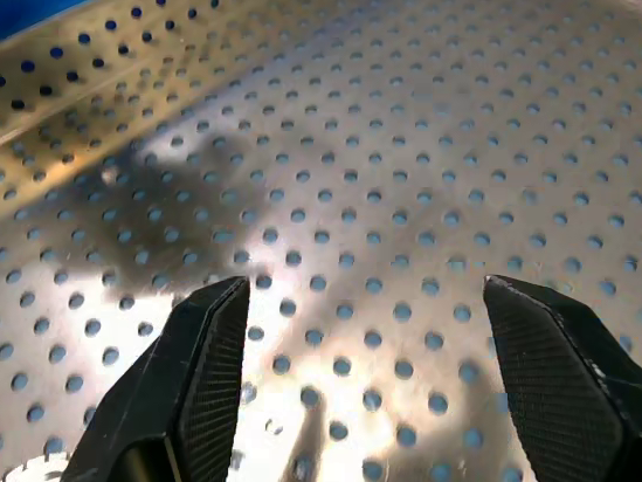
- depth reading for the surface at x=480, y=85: 8.9 inches
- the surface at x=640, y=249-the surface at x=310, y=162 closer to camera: the surface at x=640, y=249
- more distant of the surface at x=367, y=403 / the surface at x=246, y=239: the surface at x=246, y=239
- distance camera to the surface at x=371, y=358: 6.3 inches
